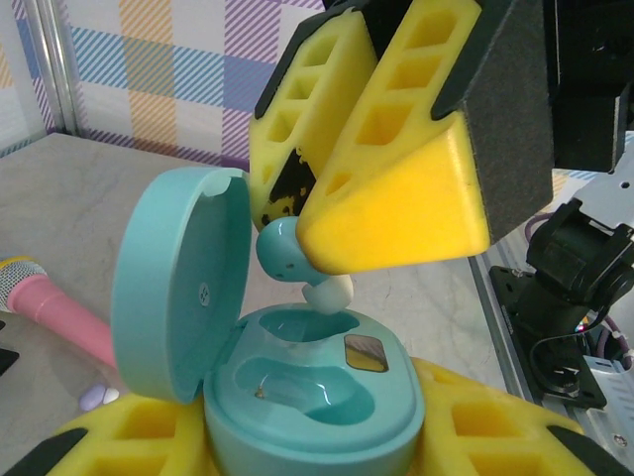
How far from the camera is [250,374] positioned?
69 millimetres

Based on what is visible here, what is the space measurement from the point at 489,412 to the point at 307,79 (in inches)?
3.37

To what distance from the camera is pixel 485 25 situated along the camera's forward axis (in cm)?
6.8

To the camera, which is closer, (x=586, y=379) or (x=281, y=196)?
(x=281, y=196)

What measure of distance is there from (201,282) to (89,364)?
0.32 metres

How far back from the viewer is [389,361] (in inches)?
2.90

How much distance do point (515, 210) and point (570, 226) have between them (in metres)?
0.34

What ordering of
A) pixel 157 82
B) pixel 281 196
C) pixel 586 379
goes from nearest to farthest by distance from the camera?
pixel 281 196, pixel 586 379, pixel 157 82

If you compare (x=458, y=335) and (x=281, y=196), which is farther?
(x=458, y=335)

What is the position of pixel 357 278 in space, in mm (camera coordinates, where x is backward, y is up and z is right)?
(-477, -48, 56)

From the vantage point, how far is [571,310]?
1.286ft

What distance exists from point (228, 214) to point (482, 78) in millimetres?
55

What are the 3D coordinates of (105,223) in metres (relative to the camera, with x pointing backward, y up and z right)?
(-0.489, 0.020, -0.261)

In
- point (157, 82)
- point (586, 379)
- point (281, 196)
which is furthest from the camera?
point (157, 82)

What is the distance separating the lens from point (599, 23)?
0.288 feet

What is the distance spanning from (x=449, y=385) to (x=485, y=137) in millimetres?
45

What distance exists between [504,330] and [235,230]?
0.43 metres

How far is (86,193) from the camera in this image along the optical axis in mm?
537

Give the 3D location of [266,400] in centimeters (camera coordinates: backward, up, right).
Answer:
(-6.6, -2.7, -0.8)

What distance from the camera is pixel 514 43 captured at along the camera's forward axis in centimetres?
6.9

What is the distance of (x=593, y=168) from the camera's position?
109mm

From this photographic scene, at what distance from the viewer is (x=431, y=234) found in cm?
7.7

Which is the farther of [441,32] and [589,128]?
[589,128]
